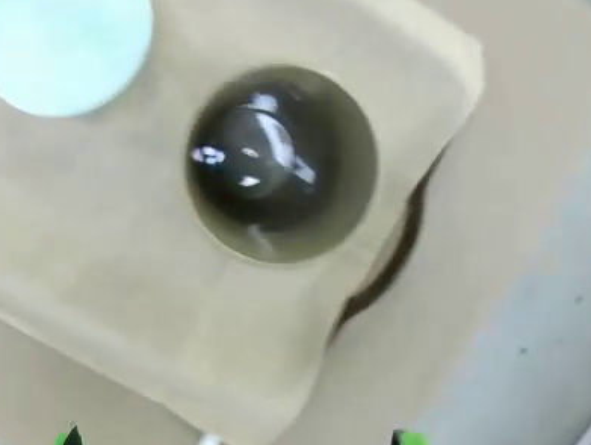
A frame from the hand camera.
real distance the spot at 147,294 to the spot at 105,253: 0.042 meters.
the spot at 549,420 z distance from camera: 1.552 meters.
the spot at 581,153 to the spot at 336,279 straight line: 0.242 meters.
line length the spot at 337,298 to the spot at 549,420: 1.506 meters.
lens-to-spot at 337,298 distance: 0.398 meters.
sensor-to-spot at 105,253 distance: 0.368 meters.
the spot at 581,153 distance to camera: 0.428 meters.
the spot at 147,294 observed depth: 0.378 meters.
